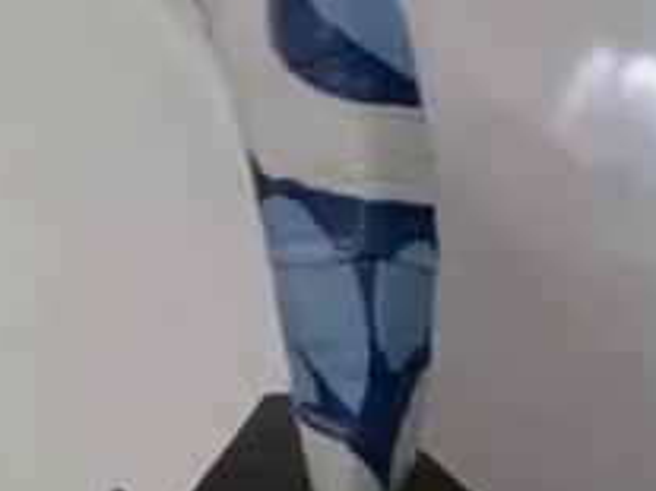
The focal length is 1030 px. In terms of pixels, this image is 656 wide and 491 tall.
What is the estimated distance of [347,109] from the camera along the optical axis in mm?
81

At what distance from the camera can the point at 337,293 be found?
0.080 m

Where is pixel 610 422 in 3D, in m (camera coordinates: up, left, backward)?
(-0.039, -0.060, -0.232)

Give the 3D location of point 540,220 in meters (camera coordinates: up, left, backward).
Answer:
(0.006, -0.047, -0.243)

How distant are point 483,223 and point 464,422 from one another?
0.153ft

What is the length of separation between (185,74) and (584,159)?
12.8 cm

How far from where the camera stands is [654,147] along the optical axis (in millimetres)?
236

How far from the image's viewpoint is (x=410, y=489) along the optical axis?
0.270 ft

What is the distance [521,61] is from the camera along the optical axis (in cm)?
25.0

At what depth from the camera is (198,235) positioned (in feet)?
0.462

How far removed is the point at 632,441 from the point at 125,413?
125 millimetres

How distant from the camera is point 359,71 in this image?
0.267 feet

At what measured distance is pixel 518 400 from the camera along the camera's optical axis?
0.240 metres

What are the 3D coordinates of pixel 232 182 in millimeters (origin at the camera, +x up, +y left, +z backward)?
(8, 13, -137)

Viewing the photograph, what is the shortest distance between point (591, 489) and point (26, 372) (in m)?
0.132

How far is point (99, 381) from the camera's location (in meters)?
0.151
